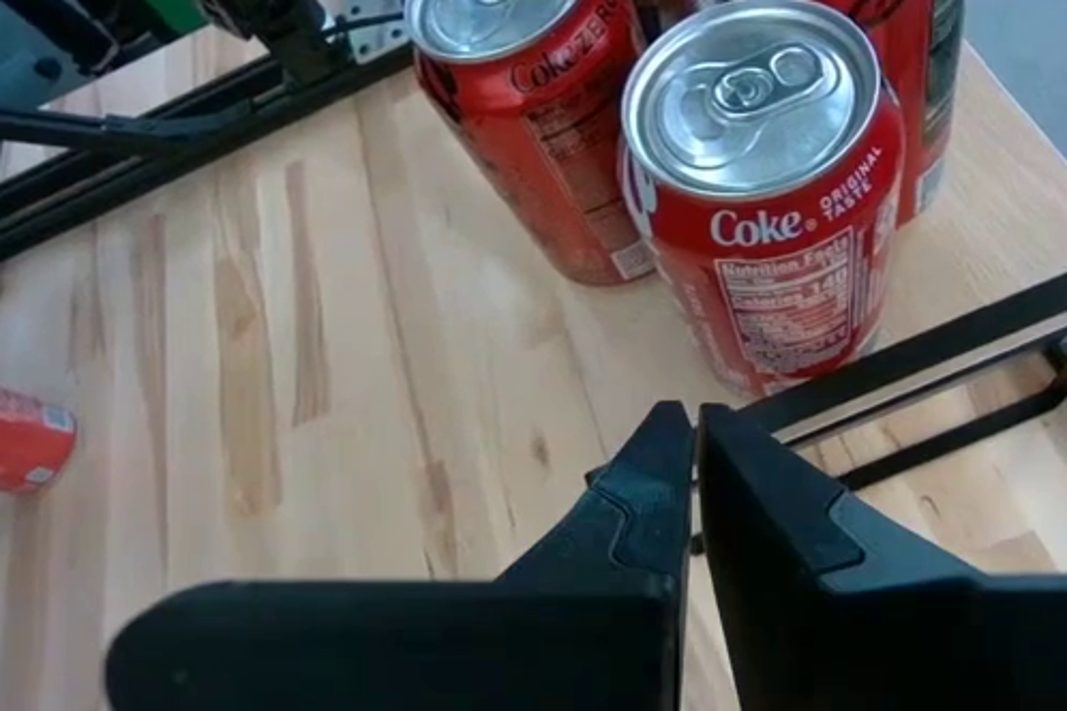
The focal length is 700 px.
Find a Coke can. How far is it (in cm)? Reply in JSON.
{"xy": [16, 433], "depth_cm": 46.3}
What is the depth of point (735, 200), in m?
0.139
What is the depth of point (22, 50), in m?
2.320
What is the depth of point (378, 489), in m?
0.432
